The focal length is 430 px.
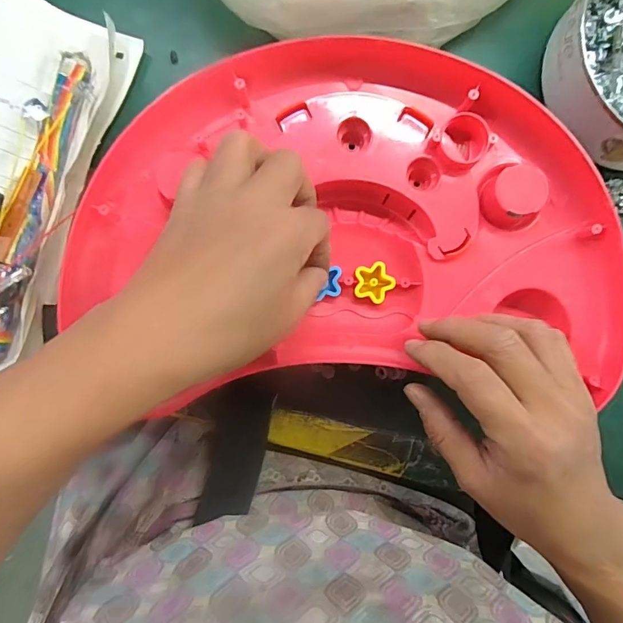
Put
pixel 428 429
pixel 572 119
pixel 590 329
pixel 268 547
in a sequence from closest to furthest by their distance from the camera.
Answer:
pixel 268 547
pixel 428 429
pixel 590 329
pixel 572 119

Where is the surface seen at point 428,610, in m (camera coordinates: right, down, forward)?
(0.048, 0.122, 0.167)

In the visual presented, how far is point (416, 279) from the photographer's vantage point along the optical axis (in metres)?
0.280

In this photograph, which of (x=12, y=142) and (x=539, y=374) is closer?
(x=539, y=374)

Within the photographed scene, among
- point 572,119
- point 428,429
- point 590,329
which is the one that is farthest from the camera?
point 572,119

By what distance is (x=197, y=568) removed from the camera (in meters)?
0.193

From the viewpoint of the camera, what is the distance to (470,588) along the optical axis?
0.183 metres

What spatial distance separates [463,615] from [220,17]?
1.292ft

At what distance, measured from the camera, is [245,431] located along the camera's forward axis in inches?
11.57

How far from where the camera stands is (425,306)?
0.276m

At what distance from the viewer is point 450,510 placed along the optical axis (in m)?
0.317

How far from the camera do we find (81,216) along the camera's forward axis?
0.845 feet

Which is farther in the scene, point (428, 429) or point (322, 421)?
point (322, 421)

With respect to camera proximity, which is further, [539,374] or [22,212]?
[22,212]

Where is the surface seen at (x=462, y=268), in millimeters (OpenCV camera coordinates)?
(99, -28, 277)

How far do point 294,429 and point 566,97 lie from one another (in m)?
0.309

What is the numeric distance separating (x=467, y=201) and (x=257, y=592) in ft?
0.813

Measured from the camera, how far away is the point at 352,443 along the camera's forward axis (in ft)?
1.008

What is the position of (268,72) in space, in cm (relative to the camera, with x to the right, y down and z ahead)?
(-2.7, -14.9, 27.5)

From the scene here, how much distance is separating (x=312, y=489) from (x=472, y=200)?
8.50 inches

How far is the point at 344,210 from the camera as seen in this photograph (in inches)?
11.73

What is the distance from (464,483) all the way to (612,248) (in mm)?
173

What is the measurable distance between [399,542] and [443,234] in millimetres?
184
